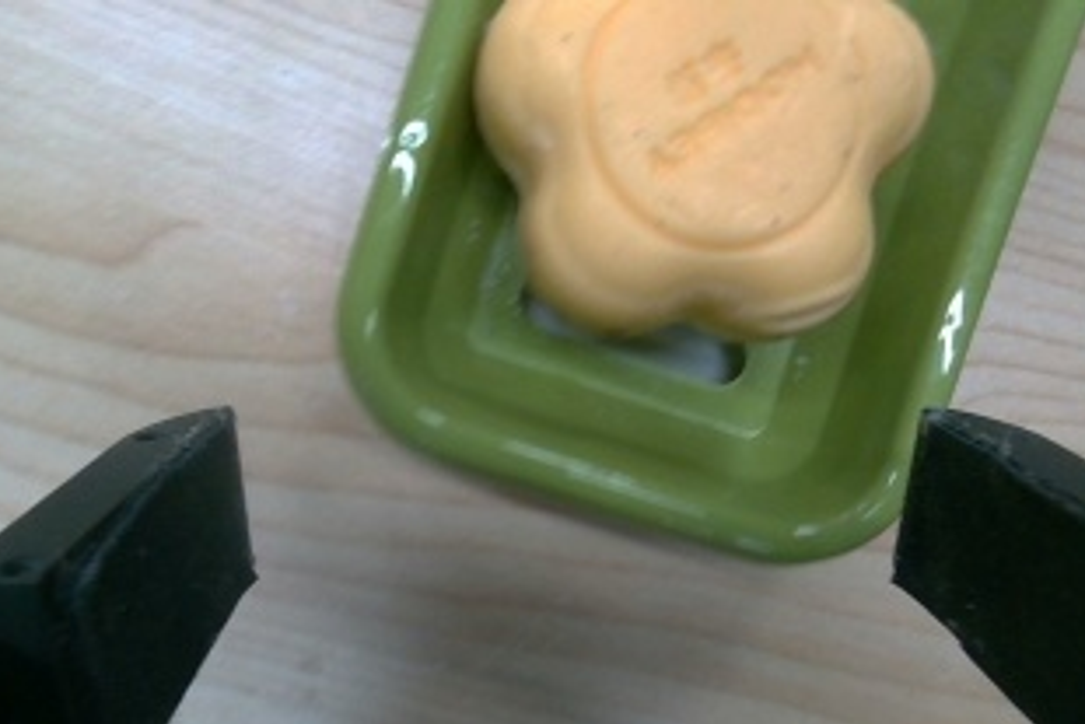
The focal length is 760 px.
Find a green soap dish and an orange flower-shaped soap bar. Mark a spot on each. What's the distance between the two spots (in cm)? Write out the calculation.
Green soap dish: pixel (736, 445), depth ~ 14.2 cm
Orange flower-shaped soap bar: pixel (698, 124), depth ~ 10.2 cm
Gap across the image ~ 4.7 cm
Depth gap = 14.2 - 10.2 = 4.0 cm
Distance = sqrt(gap across the image**2 + depth gap**2) = sqrt(4.7**2 + 4.0**2) = 6.2 cm
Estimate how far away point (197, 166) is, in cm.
14.4
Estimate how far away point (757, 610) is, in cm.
15.3
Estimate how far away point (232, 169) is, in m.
0.14
